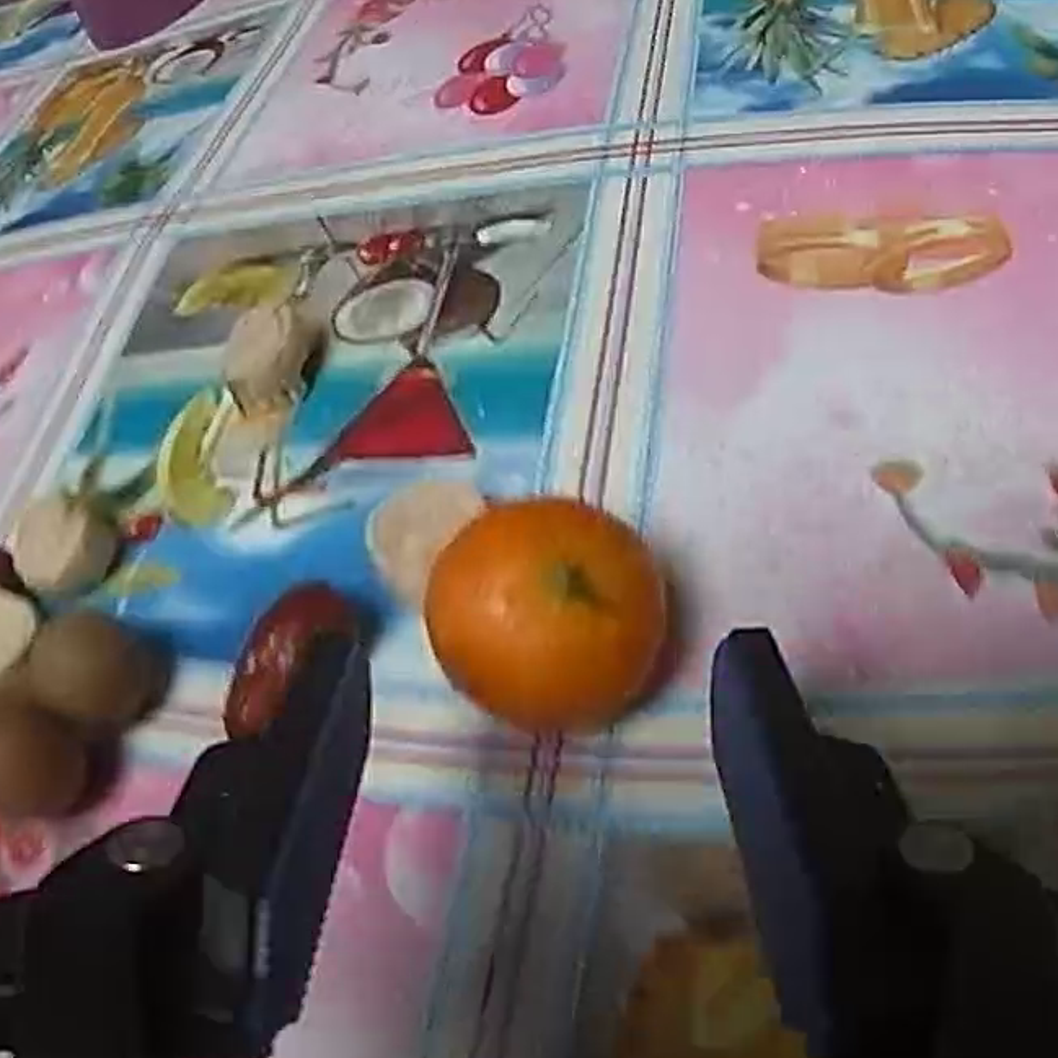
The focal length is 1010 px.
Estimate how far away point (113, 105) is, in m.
0.364
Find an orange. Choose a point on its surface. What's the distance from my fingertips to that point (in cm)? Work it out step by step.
Where the fingertips would meet: pixel (542, 687), depth ≈ 12.9 cm
Orange: pixel (542, 603), depth ≈ 13.6 cm
Ahead = object depth − fingertip depth = 13.6 − 12.9 = 0.7 cm
Right of the fingertips ≈ 0.0 cm
Down from the fingertips ≈ -1.0 cm
Straight-line distance = √(ahead² + right² + down²) = √(0.7² + 0.0² + (-1.0)²) = 1.2 cm
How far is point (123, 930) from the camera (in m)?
0.066
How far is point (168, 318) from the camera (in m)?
0.253
